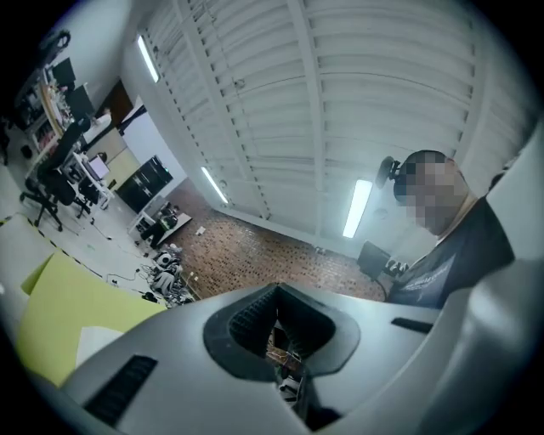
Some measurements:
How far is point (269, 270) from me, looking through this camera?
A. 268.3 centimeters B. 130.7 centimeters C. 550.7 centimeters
A.
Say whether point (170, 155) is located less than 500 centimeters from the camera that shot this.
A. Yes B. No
B.
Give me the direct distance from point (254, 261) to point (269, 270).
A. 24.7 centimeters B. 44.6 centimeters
B.
